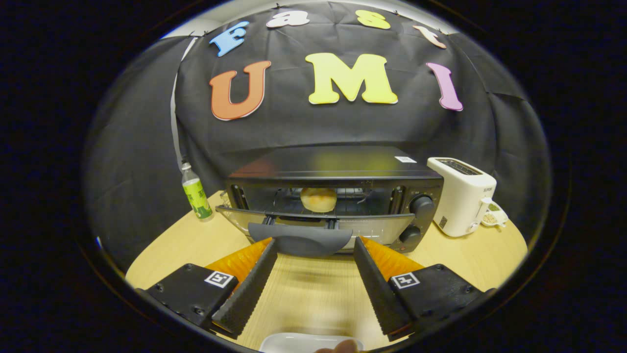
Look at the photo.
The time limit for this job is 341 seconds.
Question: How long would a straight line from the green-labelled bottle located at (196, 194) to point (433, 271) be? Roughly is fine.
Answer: about 520 mm

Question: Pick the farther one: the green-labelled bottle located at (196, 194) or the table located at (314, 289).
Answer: the green-labelled bottle

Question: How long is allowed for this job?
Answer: The job has a time limit of 341 seconds.

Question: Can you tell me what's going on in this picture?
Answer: A gripper is in front of a black toaster oven with its door open and a round bun inside, on a wooden table with a bottle and a white toaster, and colourful letters hang on a black cloth behind.

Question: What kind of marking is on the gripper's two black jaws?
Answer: Each jaw has a square black-and-white marker on it, like a small printed code.

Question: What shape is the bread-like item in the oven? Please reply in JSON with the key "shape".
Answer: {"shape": "round"}

